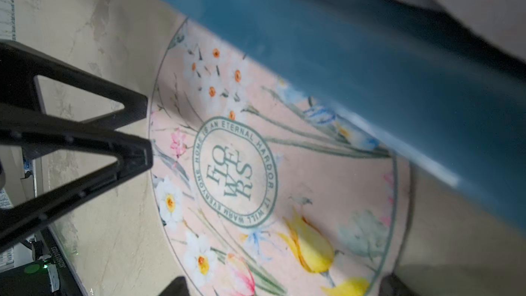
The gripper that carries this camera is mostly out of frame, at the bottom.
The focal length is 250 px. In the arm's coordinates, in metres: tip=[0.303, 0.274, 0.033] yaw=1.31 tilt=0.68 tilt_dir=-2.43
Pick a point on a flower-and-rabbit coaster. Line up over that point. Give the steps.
Flower-and-rabbit coaster: pixel (283, 191)
Spot straight below the gripper: (318, 263)
Error right in the image ~ -0.020 m
Error up in the image ~ 0.029 m
Image right, in the arm's axes = (cos(yaw), sin(yaw)) = (cos(1.31), sin(1.31)) = (0.258, 0.966)
Image up, in the arm's axes = (-sin(yaw), cos(yaw)) = (-0.966, 0.258)
Move = error right * image right + error up * image up = -0.020 * (0.258, 0.966) + 0.029 * (-0.966, 0.258) = (-0.033, -0.012) m
New position = tip + move = (0.303, 0.274) + (-0.033, -0.012) = (0.270, 0.262) m
Length of the move = sqrt((-0.033)**2 + (-0.012)**2) = 0.035 m
Already lined up (within 0.02 m)? 0.035 >= 0.02, so no
